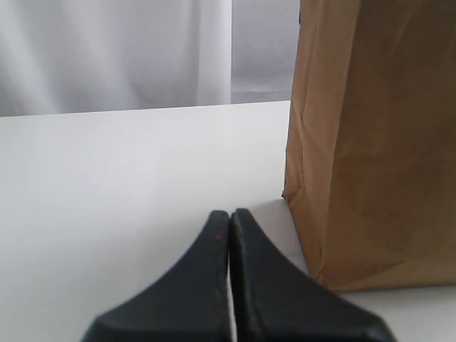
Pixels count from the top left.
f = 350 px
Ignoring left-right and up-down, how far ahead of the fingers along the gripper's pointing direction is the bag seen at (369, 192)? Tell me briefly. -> Looks like 12.9 centimeters.
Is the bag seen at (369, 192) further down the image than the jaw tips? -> No.
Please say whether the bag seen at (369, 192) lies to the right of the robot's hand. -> Yes.
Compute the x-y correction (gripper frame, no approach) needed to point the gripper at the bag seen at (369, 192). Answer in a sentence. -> Shift 10.1 centimeters right and 4.3 centimeters down.
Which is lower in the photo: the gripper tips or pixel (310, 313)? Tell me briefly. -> Pixel (310, 313) is lower in the photo.
